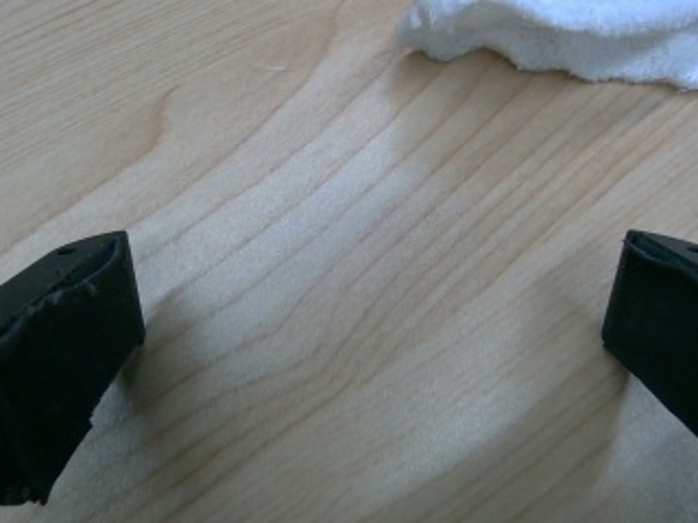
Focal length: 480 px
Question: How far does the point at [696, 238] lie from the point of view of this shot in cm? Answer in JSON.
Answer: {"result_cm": 10.6}

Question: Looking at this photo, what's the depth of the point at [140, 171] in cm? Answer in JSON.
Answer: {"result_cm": 10.8}

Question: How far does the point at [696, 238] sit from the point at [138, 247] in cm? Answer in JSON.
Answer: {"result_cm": 12.3}

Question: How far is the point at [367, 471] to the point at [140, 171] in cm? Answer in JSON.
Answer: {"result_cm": 8.2}

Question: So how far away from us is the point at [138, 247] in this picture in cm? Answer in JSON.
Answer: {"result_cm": 10.1}

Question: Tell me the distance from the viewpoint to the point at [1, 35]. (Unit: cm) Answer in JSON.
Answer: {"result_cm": 12.3}

